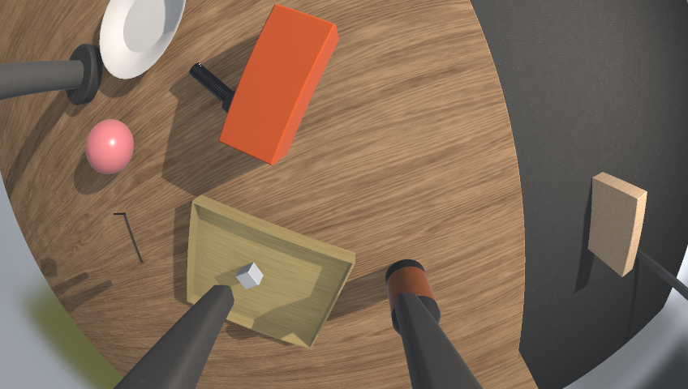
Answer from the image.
- Guess how far the block at x=278, y=83 is from the lens. In cm, please.
- 18 centimetres
- What's the distance to the ball at x=109, y=147 from the camera position (cm)?
- 20 centimetres
- Judge whether the hex key at x=131, y=234 lies more than 70 centimetres away from the camera. Write 1 for yes and 0 for no.
- 0
- How far from the camera would you say the bolt at x=212, y=85 is (cm)?
- 22 centimetres
- camera to the tray at x=283, y=265 distance pls
In cm, please.
- 30 centimetres
- Which is the more distant of the plate at x=137, y=34 and the point at x=556, y=325?
- the point at x=556, y=325
